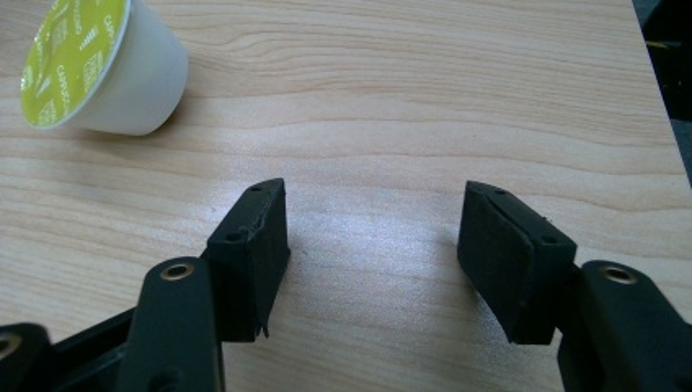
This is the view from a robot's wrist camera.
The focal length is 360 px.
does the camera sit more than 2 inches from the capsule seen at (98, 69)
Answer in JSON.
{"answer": true}
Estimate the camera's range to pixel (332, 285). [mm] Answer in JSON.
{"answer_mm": 104}
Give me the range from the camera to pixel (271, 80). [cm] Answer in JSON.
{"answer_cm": 14.5}
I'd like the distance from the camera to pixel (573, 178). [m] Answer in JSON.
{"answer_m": 0.123}
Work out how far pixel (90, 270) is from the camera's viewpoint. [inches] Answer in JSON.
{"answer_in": 4.2}
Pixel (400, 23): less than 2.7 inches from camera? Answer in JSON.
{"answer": false}
